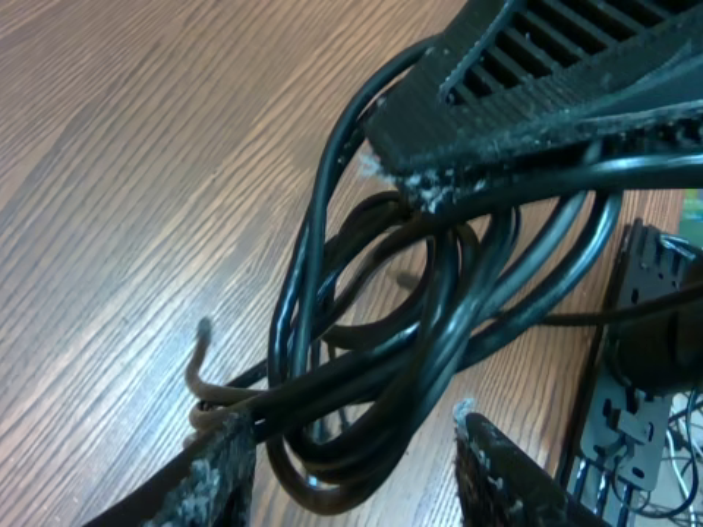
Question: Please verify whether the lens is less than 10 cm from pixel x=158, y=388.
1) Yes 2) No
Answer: 2

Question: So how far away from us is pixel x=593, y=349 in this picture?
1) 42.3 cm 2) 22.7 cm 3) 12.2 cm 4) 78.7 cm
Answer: 1

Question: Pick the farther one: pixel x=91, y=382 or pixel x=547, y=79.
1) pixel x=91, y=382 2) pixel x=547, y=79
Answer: 1

